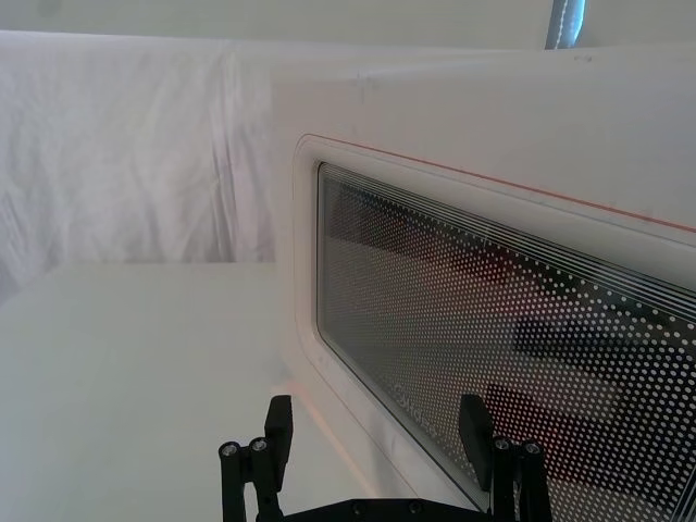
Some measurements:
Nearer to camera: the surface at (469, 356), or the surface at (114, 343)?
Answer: The surface at (469, 356).
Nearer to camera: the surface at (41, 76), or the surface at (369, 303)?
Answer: The surface at (369, 303).
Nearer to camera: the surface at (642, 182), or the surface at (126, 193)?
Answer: The surface at (642, 182).
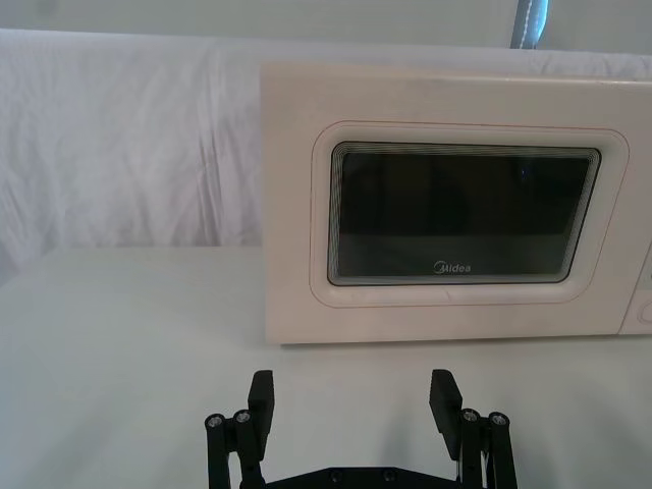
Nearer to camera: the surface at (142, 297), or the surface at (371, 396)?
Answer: The surface at (371, 396).
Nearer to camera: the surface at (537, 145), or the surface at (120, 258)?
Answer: The surface at (537, 145).
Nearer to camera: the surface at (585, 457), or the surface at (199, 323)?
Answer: The surface at (585, 457).
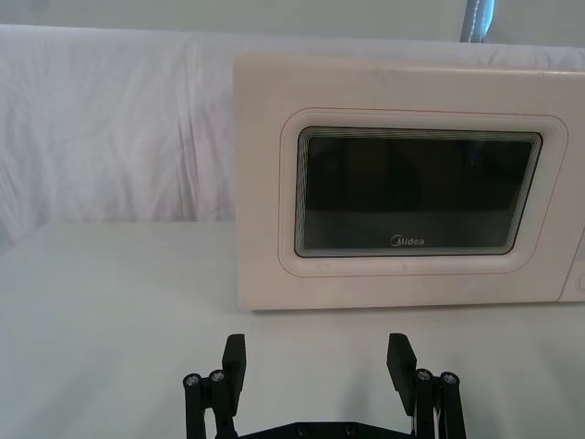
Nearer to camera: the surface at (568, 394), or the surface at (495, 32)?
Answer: The surface at (568, 394).
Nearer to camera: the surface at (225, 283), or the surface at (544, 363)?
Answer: The surface at (544, 363).
